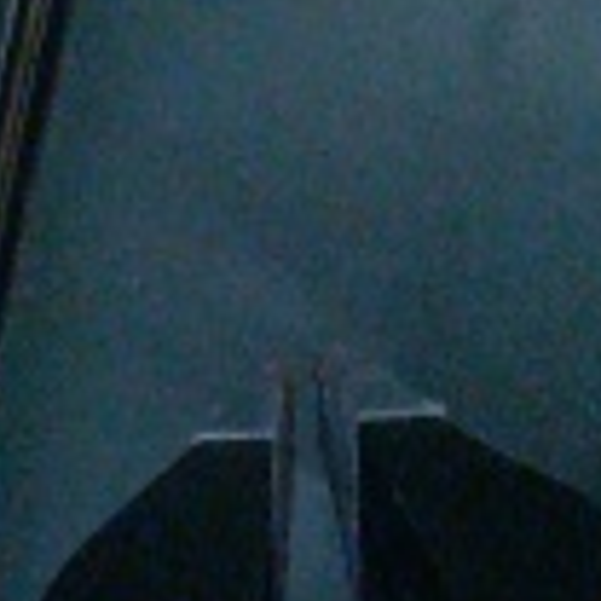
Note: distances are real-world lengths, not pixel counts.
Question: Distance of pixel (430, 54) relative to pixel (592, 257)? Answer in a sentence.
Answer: Measured in 3D, the distance from pixel (592, 257) to pixel (430, 54) is 6.7 centimeters.

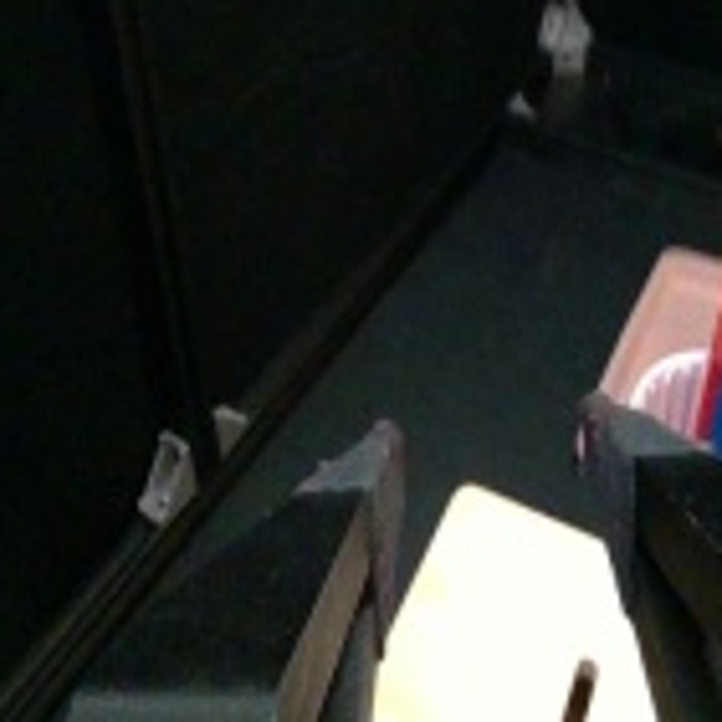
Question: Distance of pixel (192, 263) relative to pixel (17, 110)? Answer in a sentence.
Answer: Measured in 3D, the distance from pixel (17, 110) to pixel (192, 263) is 14.6 centimeters.

